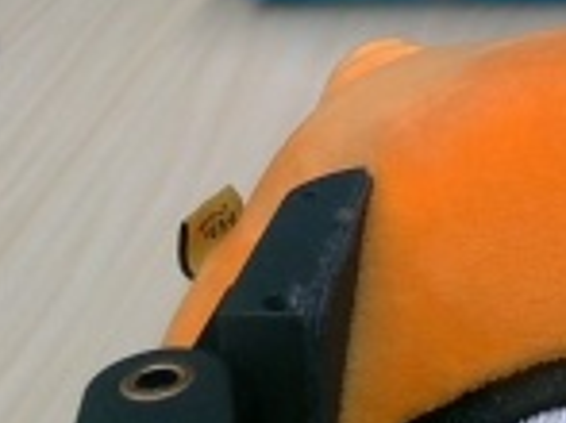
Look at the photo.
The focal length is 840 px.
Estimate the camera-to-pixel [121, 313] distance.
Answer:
Somewhere near 28.6 cm.
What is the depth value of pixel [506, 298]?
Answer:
Somewhere near 8.6 cm.
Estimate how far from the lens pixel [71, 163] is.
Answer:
34.6 cm, roughly.
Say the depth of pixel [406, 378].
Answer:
It's 8.7 cm away.
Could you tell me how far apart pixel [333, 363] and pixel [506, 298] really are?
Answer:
Around 2.0 cm, point to point.
